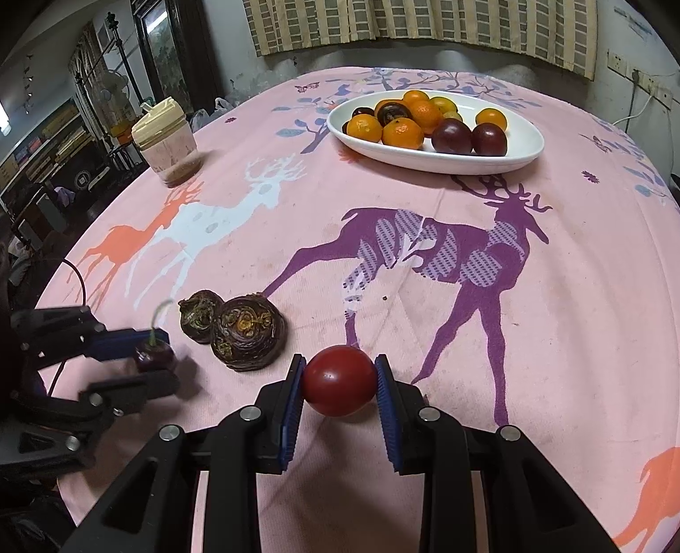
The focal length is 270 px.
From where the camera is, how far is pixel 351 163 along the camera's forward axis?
262 millimetres

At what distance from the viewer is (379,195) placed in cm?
22.2

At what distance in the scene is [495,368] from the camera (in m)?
0.12

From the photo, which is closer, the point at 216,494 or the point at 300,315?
the point at 216,494

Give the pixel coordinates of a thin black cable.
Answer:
[80, 279]

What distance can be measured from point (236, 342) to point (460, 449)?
0.12m

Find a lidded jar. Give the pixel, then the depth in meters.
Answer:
(168,142), 0.281 meters

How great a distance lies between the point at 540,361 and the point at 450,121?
0.22 meters

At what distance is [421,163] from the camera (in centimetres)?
20.7

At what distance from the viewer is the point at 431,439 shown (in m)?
0.07

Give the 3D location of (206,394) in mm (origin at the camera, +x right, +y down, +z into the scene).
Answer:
(-80, 69, 138)

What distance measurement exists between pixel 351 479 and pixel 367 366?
5.7 cm

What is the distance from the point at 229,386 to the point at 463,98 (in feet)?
1.49

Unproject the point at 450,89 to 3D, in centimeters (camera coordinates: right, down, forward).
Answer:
(20.6, -35.8, 39.8)

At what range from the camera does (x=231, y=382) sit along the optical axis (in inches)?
5.56

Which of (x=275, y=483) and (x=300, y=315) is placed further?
(x=300, y=315)

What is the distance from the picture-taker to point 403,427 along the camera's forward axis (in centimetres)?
7.2

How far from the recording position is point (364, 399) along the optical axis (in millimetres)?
103

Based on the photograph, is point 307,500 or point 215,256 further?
point 215,256

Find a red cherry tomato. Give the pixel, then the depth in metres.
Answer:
[339,384], 0.100 metres
